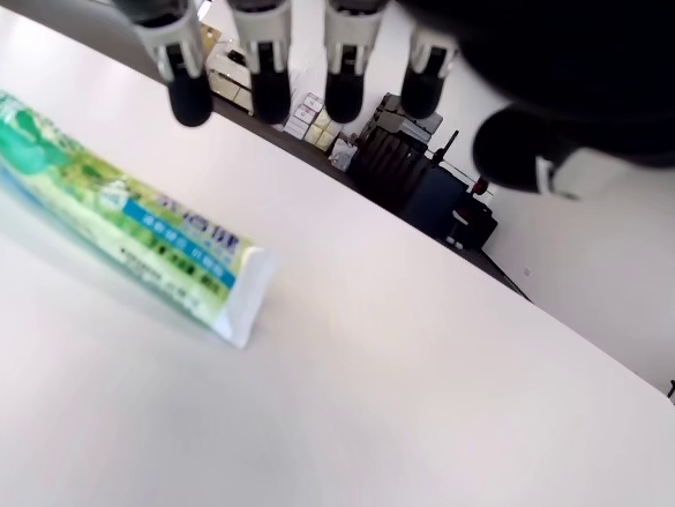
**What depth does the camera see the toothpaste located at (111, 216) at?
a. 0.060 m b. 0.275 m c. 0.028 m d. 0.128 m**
d.

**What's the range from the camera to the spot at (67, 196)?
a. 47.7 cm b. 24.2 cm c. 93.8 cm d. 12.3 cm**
d.

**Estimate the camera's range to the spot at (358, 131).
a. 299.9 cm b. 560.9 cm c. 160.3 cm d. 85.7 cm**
b.

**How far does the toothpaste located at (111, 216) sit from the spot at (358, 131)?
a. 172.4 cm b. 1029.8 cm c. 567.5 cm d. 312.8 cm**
c.

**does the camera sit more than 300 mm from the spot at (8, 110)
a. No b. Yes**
a.

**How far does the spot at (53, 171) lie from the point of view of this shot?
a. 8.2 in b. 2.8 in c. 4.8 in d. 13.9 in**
c.

